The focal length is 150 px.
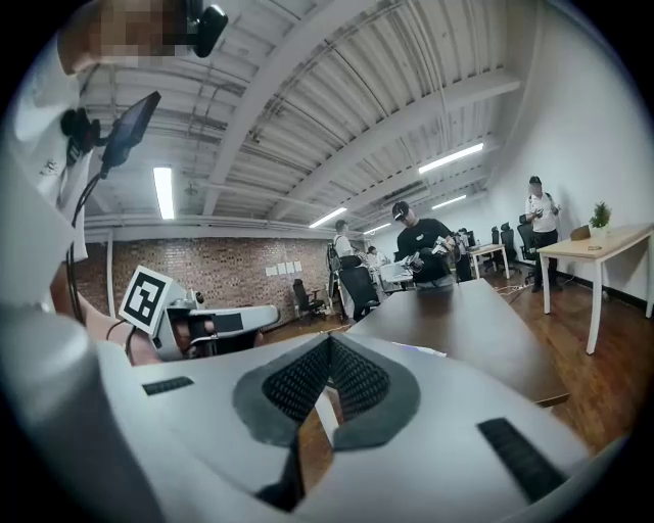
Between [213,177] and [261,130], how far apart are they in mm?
905

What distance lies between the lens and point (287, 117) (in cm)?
150.5

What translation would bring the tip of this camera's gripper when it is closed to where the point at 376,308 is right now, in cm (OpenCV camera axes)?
(35.9, 32.0, 95.5)

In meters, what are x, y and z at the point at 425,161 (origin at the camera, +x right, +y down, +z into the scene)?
(2.137, -2.103, 2.735)

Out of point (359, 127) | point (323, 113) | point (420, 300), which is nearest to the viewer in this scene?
point (420, 300)

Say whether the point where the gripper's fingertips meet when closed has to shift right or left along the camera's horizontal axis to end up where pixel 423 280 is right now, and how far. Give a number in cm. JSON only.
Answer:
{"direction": "right", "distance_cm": 84.5}

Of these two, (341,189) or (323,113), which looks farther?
(341,189)

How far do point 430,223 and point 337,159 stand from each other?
1.829 m

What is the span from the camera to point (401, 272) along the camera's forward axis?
2.584 m

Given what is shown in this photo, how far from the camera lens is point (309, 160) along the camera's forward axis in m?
2.408

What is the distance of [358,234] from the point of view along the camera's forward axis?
210.89 inches

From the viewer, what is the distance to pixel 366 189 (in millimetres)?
3801

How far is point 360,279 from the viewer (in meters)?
1.848

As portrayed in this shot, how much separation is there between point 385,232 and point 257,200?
4.580 m

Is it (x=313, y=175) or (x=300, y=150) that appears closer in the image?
(x=300, y=150)

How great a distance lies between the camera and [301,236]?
4.857 meters

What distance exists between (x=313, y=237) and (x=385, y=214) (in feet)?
8.721

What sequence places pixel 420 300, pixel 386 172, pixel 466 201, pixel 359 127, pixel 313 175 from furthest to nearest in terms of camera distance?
pixel 466 201 → pixel 386 172 → pixel 313 175 → pixel 359 127 → pixel 420 300

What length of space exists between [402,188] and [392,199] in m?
0.421

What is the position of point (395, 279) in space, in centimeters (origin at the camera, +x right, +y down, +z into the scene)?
(110.0, 35.2, 237.0)

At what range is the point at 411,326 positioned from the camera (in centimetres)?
64.6

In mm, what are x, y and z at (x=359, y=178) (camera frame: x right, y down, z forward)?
(704, -1801, 3236)

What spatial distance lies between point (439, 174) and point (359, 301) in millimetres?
4146

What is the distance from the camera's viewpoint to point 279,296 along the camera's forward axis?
3.917 metres

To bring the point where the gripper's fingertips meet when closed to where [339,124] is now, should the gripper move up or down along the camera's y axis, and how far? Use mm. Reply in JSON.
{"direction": "up", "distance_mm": 1907}

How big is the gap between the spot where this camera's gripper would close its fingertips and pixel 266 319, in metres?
0.100

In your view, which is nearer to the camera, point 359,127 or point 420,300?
point 420,300
